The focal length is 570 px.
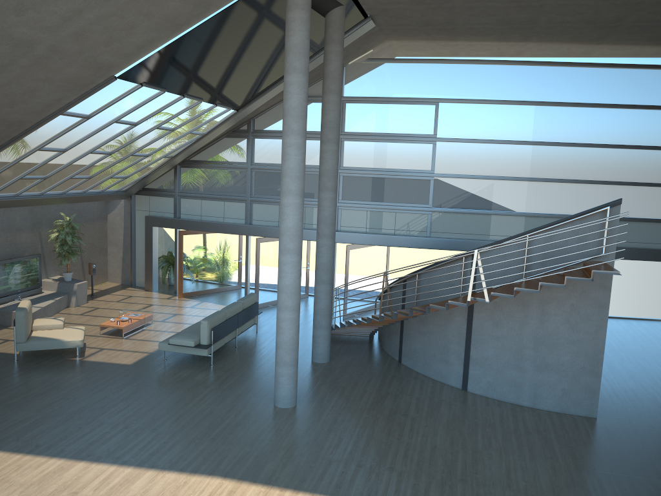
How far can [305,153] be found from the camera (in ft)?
29.3

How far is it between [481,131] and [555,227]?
5708 mm

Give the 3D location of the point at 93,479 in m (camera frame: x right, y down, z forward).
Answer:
(-2.92, 2.85, 7.05)

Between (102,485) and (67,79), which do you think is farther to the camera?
(67,79)

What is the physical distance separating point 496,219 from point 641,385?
5.18 metres

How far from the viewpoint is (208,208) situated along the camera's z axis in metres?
16.4

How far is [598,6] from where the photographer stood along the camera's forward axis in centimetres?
1071

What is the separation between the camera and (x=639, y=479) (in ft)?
25.0

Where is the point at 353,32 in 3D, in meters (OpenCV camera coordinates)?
(0.49, -4.60, 12.24)

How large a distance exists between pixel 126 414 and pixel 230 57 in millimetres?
6518

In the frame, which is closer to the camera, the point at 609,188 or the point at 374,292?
the point at 609,188

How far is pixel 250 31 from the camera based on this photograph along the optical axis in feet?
32.6

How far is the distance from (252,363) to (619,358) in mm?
8102

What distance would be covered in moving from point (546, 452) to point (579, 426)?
1.27 m

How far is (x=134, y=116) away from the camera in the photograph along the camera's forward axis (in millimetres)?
11391

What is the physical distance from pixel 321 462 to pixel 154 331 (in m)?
6.90

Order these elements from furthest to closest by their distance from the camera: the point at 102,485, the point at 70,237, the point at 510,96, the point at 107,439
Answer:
the point at 70,237
the point at 510,96
the point at 107,439
the point at 102,485

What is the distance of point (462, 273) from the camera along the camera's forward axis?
33.4 ft

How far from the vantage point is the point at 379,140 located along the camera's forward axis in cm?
1475

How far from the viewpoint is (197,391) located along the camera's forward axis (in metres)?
9.88

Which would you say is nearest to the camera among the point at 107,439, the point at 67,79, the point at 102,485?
the point at 102,485

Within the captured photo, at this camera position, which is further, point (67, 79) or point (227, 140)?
point (227, 140)

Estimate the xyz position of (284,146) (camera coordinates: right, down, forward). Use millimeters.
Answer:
(-714, -1562, 8851)
